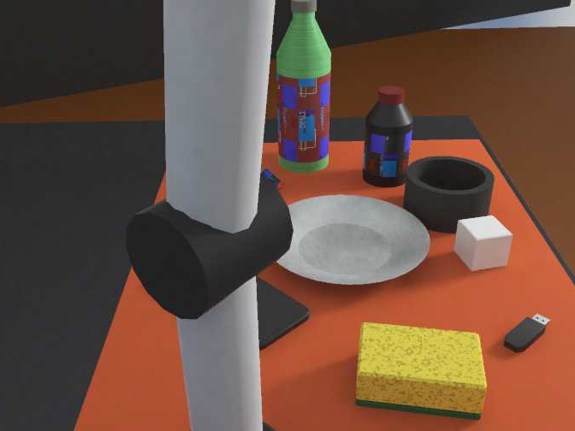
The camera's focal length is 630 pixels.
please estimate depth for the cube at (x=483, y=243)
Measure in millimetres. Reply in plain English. Its depth is about 616 mm.
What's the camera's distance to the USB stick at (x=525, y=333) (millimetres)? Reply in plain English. It's 539 mm away.
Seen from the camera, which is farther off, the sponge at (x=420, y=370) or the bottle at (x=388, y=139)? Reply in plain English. I'd go with the bottle.
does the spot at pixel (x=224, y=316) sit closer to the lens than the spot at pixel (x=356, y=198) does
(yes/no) yes
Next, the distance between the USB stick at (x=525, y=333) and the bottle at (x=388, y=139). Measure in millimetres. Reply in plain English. Close to 295 mm.
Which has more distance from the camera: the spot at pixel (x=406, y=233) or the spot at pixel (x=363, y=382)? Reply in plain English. The spot at pixel (x=406, y=233) lies farther out.
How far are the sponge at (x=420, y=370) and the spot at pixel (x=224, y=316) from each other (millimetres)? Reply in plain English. About 207 mm.
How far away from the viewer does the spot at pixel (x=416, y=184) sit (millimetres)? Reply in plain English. Roughly 688 mm from the viewpoint.
